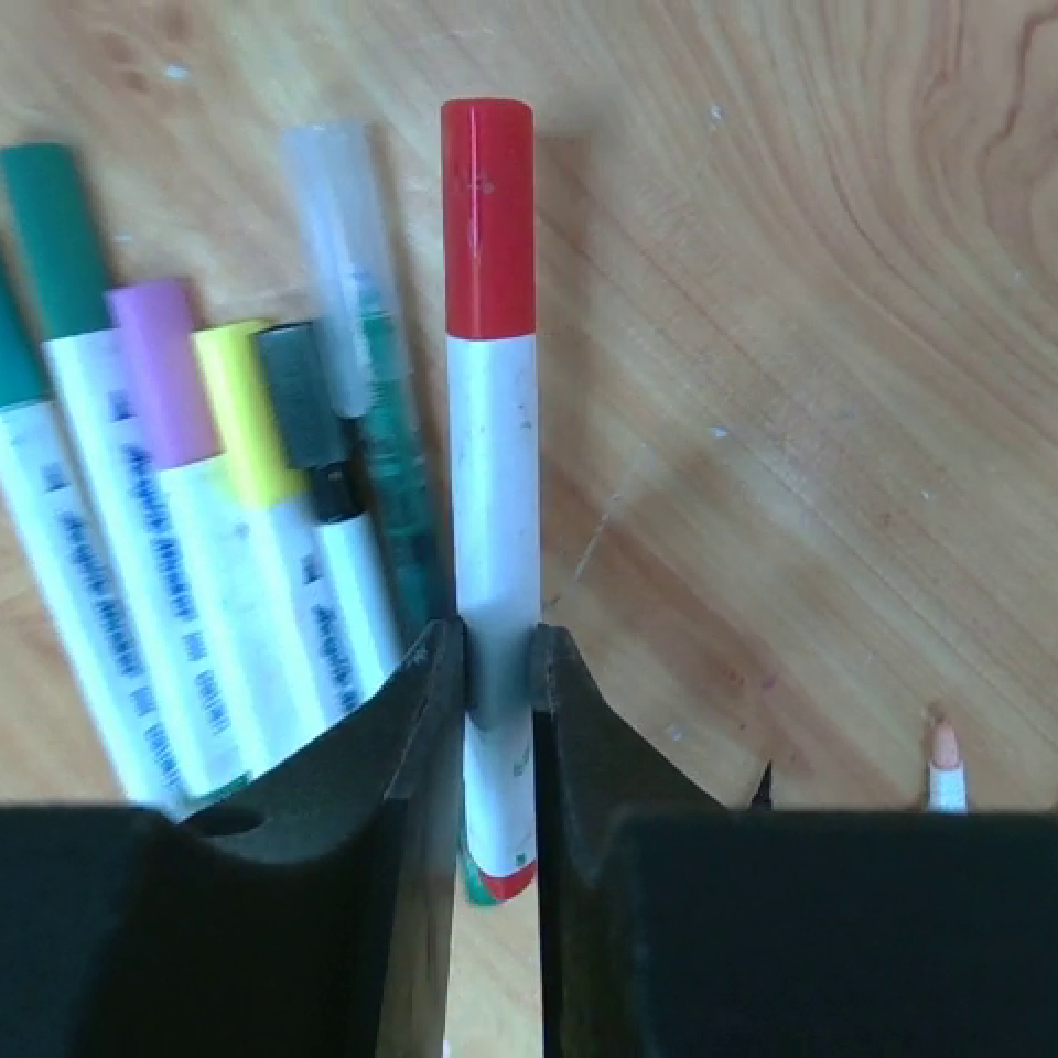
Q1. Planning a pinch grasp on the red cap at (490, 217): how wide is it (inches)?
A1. 0.5 in

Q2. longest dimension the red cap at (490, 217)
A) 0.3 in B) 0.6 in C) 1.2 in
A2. C

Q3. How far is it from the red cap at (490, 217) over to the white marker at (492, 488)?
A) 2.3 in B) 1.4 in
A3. B

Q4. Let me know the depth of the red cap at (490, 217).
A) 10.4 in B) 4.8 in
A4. B

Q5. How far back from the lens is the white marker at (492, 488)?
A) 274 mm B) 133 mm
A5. B

